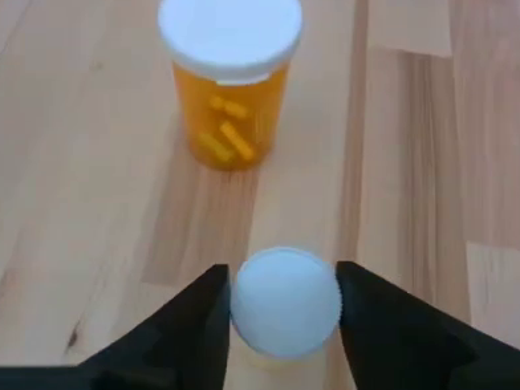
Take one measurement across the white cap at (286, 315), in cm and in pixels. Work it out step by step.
Actual size: about 2.7 cm
Opposite edges: (286, 247), (286, 360)
Size in pixels = 360 - 247 = 113 px
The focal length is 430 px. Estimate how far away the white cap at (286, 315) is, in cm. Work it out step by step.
Depth = focal length * actual size / size in pixels = 430 * 2.7 / 113 = 10.3 cm
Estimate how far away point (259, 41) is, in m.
0.130
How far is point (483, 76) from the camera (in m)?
0.218
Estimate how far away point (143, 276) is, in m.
0.167
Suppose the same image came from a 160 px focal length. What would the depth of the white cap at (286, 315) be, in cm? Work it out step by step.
Depth = focal length * actual size / size in pixels = 160 * 2.7 / 113 = 3.8 cm
